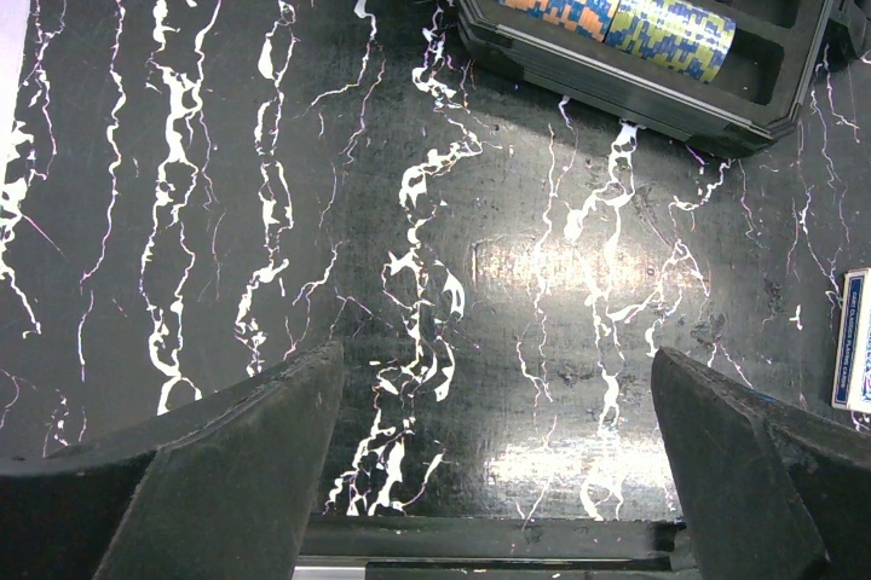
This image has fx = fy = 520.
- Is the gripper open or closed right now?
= Open
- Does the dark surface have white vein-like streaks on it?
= Yes, white vein-like streaks run across the dark surface.
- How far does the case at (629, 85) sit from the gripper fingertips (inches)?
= 8.6
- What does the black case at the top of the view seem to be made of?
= Black plastic
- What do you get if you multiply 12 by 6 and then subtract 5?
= Multiplying 12 by 6 and subtracting 5 gives 67.
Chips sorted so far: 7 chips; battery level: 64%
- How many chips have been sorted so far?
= 7 chips
